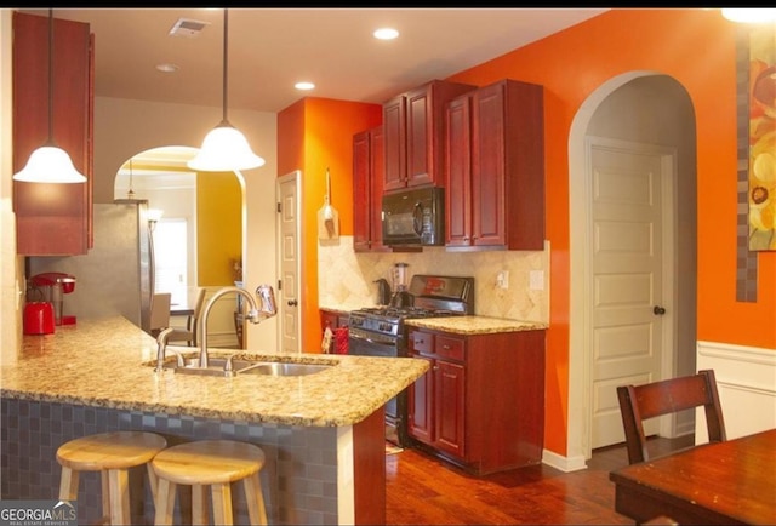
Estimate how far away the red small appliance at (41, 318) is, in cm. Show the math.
Endpoints: (39, 301), (39, 335)
Actual span ≈ 19.8 cm
Apparent span = 335 - 301 = 34 px
Focal length ≈ 610 px
Depth = focal length × actual span / apparent span = 610 × 19.8 / 34 = 355.2 cm
